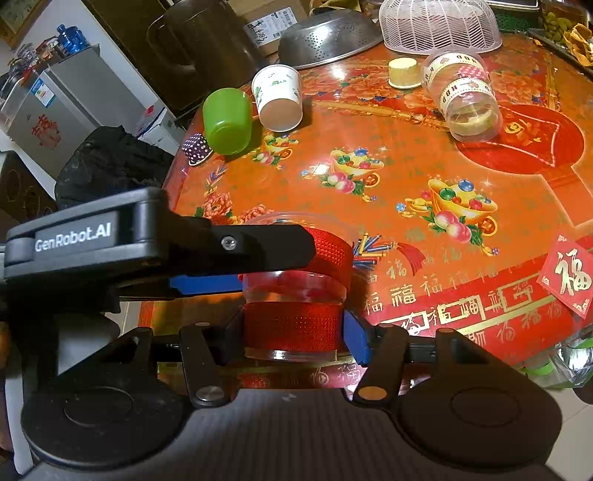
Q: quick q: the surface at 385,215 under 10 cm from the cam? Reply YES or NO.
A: NO
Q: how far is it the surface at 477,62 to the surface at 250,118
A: 27.1 cm
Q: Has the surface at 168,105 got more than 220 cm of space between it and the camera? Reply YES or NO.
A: NO
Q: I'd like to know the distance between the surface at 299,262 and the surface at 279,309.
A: 2.4 cm
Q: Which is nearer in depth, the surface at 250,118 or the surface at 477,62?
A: the surface at 477,62
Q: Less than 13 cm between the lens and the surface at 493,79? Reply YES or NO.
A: NO
